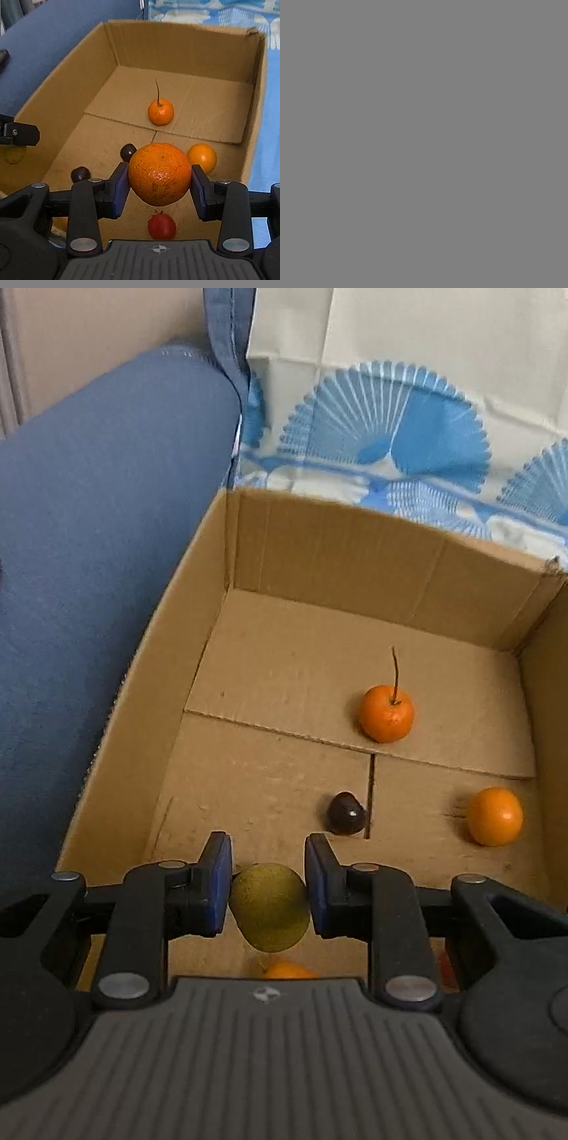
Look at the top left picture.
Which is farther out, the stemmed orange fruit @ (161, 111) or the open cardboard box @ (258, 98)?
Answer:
Of the stemmed orange fruit @ (161, 111) and the open cardboard box @ (258, 98), the more remote from the camera is the stemmed orange fruit.
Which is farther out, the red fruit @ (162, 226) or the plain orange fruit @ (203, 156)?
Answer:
Of the red fruit @ (162, 226) and the plain orange fruit @ (203, 156), the more remote from the camera is the plain orange fruit.
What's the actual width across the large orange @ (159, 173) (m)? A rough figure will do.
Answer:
The span of the large orange @ (159, 173) from edge to edge is 0.03 meters.
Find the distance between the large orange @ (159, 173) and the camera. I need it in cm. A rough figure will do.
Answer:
From where the picture was taken, the large orange @ (159, 173) is about 12 centimeters away.
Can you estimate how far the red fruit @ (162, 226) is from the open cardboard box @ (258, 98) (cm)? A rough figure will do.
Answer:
Measured point to point, the open cardboard box @ (258, 98) and the red fruit @ (162, 226) are 17 centimeters apart.
